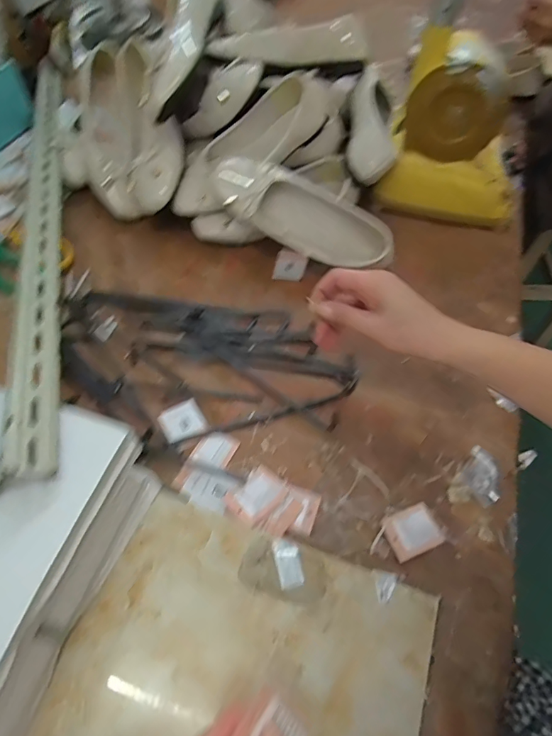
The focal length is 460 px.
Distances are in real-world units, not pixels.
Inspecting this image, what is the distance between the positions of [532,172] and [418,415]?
28.58 inches

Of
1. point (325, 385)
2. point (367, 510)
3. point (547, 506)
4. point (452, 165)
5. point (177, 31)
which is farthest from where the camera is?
point (547, 506)

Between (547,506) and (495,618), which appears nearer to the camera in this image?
(495,618)

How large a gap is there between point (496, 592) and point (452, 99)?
54.3cm

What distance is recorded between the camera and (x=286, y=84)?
59.1cm

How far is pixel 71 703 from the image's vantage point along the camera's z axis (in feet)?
1.119

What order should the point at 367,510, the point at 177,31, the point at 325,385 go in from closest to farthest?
the point at 367,510 < the point at 325,385 < the point at 177,31

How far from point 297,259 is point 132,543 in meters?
0.379

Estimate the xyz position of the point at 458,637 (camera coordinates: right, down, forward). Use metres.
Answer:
(0.152, 0.224, 0.381)

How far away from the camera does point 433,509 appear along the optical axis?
1.449 feet

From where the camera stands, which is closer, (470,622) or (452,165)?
(470,622)

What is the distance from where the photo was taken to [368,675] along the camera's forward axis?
1.166 feet

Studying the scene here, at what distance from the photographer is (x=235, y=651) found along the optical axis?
36.1cm

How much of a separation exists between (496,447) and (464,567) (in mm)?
137

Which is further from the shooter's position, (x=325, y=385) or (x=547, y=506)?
(x=547, y=506)

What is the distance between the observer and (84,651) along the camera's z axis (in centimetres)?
36.0

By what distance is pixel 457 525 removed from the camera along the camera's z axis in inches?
17.08

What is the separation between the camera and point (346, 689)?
35.0 cm

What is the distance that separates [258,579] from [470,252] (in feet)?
1.770

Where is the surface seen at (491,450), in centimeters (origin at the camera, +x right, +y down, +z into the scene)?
(22.8, 8.8, 48.6)

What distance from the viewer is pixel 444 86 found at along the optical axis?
1.776ft

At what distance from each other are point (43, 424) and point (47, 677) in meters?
0.189

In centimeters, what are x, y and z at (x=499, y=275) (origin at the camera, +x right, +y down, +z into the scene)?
(32.3, -13.4, 66.3)
